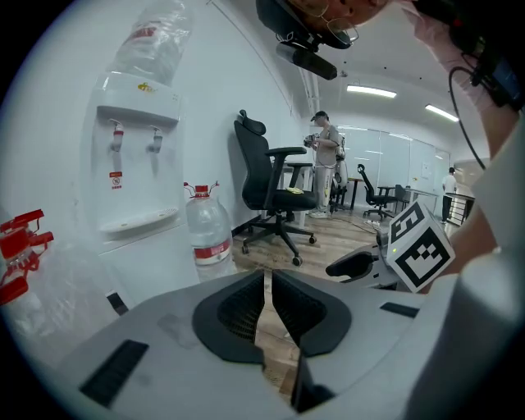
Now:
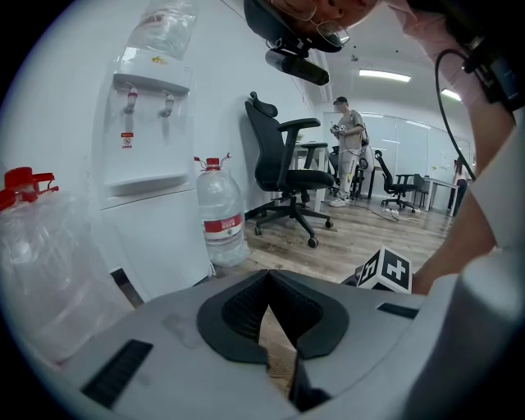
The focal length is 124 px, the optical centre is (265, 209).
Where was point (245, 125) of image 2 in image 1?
[234, 145]
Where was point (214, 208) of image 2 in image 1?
[204, 237]
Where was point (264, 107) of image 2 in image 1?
[253, 125]
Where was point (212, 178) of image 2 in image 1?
[201, 207]
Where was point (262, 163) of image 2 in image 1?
[249, 184]
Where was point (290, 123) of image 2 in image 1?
[277, 150]
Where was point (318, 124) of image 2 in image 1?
[304, 152]
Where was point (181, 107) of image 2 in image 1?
[170, 139]
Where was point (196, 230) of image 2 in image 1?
[188, 261]
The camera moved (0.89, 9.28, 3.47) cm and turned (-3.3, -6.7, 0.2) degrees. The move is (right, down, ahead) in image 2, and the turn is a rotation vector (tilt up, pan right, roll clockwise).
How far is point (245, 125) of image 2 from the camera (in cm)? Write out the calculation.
In image 1: (234, 145)
Lens distortion: too large to triangulate
Depth by eye ≈ 88.6 cm
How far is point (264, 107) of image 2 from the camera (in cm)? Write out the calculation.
In image 1: (253, 125)
Lens distortion: too large to triangulate
Depth by eye ≈ 90.7 cm
